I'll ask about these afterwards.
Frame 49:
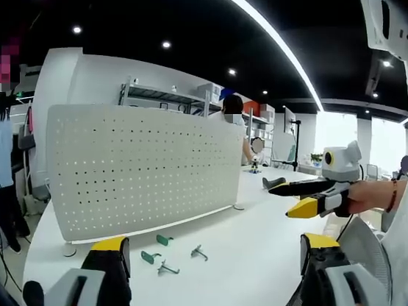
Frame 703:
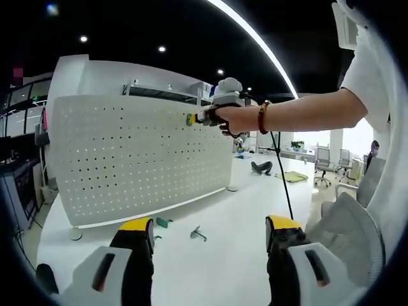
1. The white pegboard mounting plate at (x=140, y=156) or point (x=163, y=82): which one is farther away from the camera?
point (x=163, y=82)
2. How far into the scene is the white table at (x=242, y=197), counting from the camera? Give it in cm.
56.8 cm
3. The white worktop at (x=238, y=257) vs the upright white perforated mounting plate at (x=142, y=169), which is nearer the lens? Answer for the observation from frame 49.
the white worktop
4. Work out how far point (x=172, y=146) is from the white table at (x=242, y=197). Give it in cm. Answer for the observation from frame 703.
37.3 cm
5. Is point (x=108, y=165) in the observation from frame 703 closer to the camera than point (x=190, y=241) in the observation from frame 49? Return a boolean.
true
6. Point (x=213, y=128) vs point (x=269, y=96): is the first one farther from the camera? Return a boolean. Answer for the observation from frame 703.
false
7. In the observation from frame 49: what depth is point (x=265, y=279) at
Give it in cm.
24.3 cm
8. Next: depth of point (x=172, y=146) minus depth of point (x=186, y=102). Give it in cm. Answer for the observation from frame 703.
-275.5 cm
